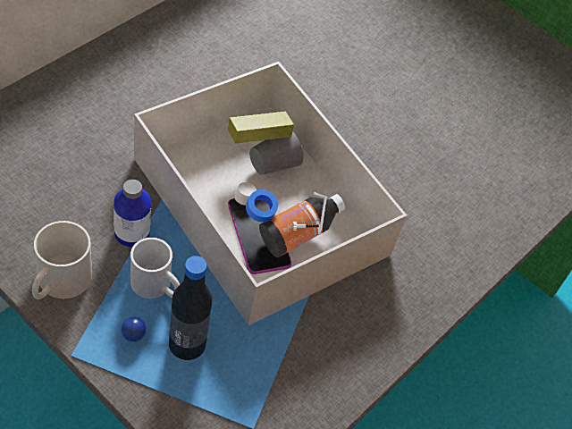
(1) Report the depth value at the cap at column 244, row 192. A rough figure will do.
Solution: Approximately 1.7 m.
(2) How far away from the viewer does the mug at column 62, row 250 sit? A rough figure will do.
Solution: 1.6 m.
(3) Is the ball at column 133, row 329 nearer to the camera than the spot at column 121, row 117, or the other way round?
Solution: Looks like the ball at column 133, row 329.
(4) between the spot at column 131, row 375 and the spot at column 201, row 158 which is further from camera
Solution: The spot at column 201, row 158 is further.
(5) Distance of the spot at column 262, row 315 from the lens? A rough figure will do.
Solution: 1.6 m or so.
